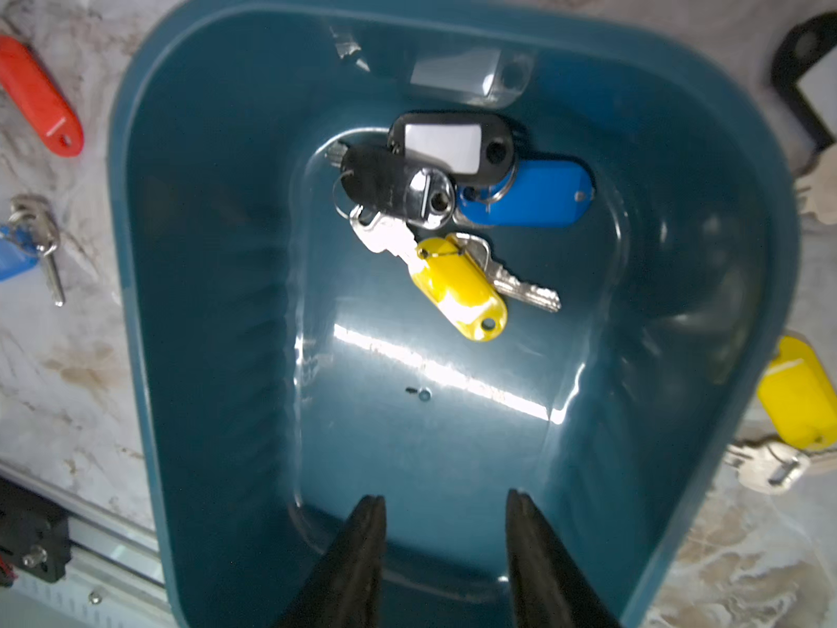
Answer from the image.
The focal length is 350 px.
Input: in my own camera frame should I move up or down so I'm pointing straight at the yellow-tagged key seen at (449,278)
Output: Up
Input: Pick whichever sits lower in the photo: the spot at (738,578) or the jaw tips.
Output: The spot at (738,578)
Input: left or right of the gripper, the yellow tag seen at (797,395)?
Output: Right
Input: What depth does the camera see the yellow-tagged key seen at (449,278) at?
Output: 14.0 cm
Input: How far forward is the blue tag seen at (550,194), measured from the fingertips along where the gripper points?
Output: 6.8 cm
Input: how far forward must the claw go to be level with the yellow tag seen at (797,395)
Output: 4.8 cm
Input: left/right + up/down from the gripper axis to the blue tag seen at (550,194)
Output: 3.6 cm right; 6.7 cm up
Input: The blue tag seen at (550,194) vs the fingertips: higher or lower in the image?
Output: Higher
